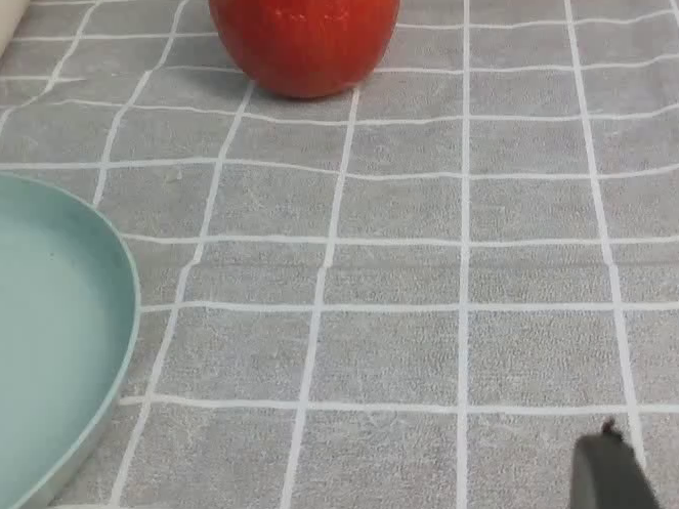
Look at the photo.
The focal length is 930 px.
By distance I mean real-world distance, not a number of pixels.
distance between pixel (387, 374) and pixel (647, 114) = 17.4 cm
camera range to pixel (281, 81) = 39.8 cm
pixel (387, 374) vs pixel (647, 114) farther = Pixel (647, 114)
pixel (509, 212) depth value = 34.2 cm
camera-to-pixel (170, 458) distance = 27.0 cm
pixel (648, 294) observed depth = 30.3 cm
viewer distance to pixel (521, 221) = 33.8 cm
